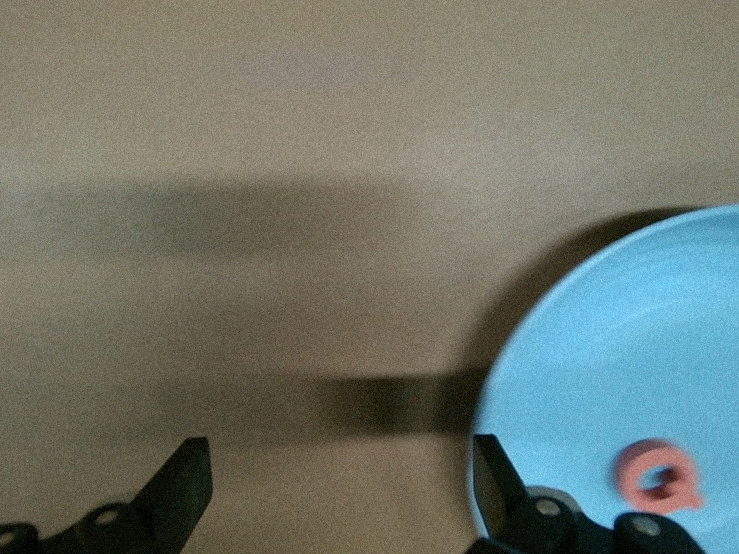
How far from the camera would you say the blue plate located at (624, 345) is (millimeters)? around 191mm
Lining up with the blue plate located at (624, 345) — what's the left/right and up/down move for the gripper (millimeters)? 120mm right, 28mm up
